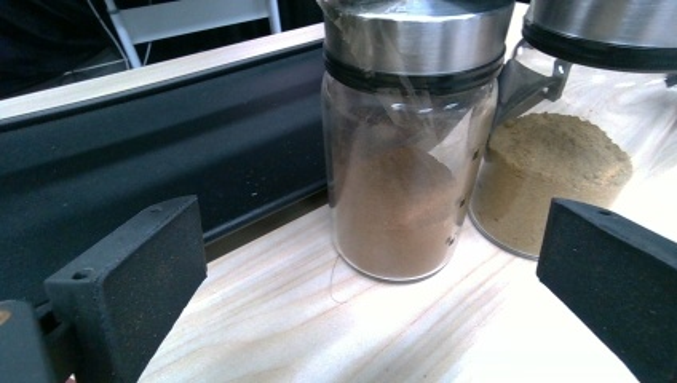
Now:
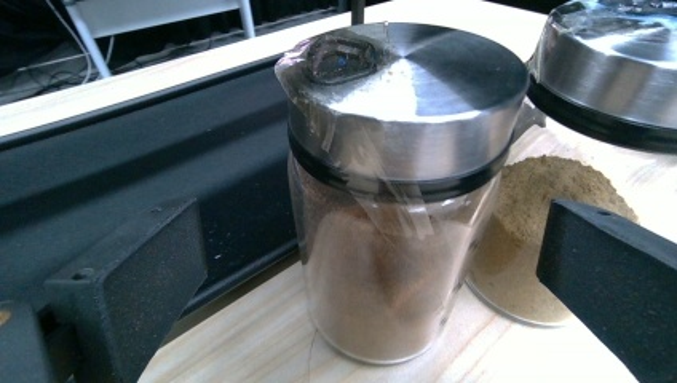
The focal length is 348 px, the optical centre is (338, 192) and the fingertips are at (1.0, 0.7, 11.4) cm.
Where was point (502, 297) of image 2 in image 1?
[505, 231]
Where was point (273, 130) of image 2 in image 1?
[303, 102]
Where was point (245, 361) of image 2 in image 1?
[275, 277]
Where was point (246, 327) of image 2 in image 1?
[277, 253]
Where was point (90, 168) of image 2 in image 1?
[144, 129]
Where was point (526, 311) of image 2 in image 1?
[527, 243]
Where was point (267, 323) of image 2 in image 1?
[295, 249]
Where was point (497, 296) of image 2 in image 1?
[501, 230]
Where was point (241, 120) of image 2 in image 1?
[275, 94]
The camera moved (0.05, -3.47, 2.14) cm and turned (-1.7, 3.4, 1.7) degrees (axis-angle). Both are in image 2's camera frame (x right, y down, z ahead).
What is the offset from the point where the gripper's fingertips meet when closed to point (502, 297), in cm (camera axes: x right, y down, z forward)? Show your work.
In image 1: (505, 231)
Lens distortion: small
Without the rotation = (505, 231) rotated by (1.7, -3.4, -1.7) degrees = (481, 215)
Disparity in y = 215 - 297 = -82 px
Pixels from centre = 215 - 192 = 23 px
Depth = (focal length * move down - pixels from centre * move ahead) / disparity = (348 * (-3.47) - 23 * 2.14) / (-82) = (-1207.56 - 49.22) / (-82) = -1256.78 / (-82) = 15.3 cm
Right of the camera = (x - centre x) * depth / focal length = (502 - 338) * 15.3 / 348 = 7.2 cm
Down from the camera = (y - centre y) * depth / focal length = (297 - 192) * 15.3 / 348 = 4.6 cm
From the fingertips = (right, down, depth) - fingertips = (7.2, 4.6, 15.3) - (1.0, 0.7, 11.4) = (6.2, 3.9, 3.9) cm
Between the fingers? no
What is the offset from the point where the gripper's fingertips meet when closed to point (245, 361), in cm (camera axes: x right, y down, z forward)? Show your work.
In image 1: (275, 277)
Lens distortion: small
Without the rotation = (275, 277) rotated by (1.7, -3.4, -1.7) degrees = (256, 269)
Disparity in y = 269 - 361 = -92 px
Pixels from centre = 269 - 192 = 77 px
Depth = (focal length * move down - pixels from centre * move ahead) / disparity = (348 * (-3.47) - 77 * 2.14) / (-92) = (-1207.56 - 164.78) / (-92) = -1372.34 / (-92) = 14.9 cm
Right of the camera = (x - centre x) * depth / focal length = (245 - 338) * 14.9 / 348 = -4.0 cm
Down from the camera = (y - centre y) * depth / focal length = (361 - 192) * 14.9 / 348 = 7.2 cm
From the fingertips = (right, down, depth) - fingertips = (-4.0, 7.2, 14.9) - (1.0, 0.7, 11.4) = (-5.0, 6.5, 3.5) cm
Between the fingers? no
